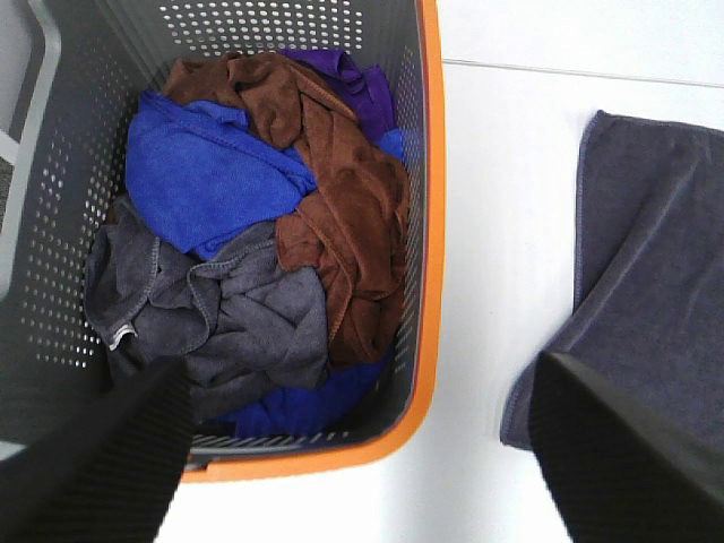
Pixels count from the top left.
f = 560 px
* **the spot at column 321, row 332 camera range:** 40.9 centimeters
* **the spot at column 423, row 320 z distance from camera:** 30.4 centimeters
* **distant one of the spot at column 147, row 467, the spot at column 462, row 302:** the spot at column 462, row 302
